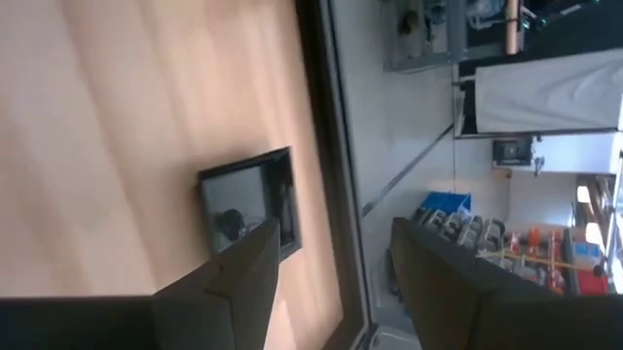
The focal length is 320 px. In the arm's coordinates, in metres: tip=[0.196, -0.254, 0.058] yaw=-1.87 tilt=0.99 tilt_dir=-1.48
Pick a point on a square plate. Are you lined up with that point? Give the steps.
Square plate: pixel (247, 197)
Where the gripper would land if it went straight down: (215, 213)
Gap right in the image ≈ 0.023 m
Gap up in the image ≈ 0.005 m
Image right, in the arm's axes = (cos(yaw), sin(yaw)) = (cos(-1.87), sin(-1.87)) = (-0.295, -0.956)
Image up, in the arm's axes = (-sin(yaw), cos(yaw)) = (0.956, -0.295)
Move = gap right × image right + gap up × image up = 0.023 × (-0.295, -0.956) + 0.005 × (0.956, -0.295) = (-0.002, -0.023) m
Target = tip + move = (0.196, -0.254) + (-0.002, -0.023) = (0.194, -0.277) m
Length of the move = √((-0.002)² + (-0.023)²) = 0.023 m
Lined up (within 0.02 m)? 0.023 ≥ 0.02, so no
